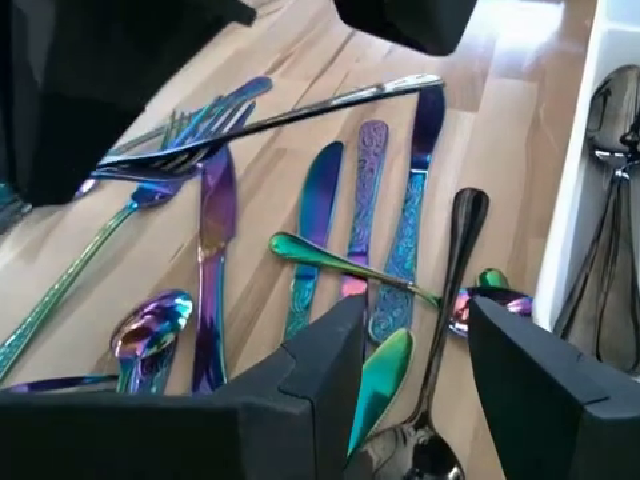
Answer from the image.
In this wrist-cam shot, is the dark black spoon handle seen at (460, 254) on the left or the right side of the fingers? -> right
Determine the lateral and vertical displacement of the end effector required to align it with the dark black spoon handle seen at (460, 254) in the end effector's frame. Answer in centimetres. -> right by 3.2 cm and down by 2.5 cm
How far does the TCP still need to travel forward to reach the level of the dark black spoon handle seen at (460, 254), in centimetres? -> 11.0 cm
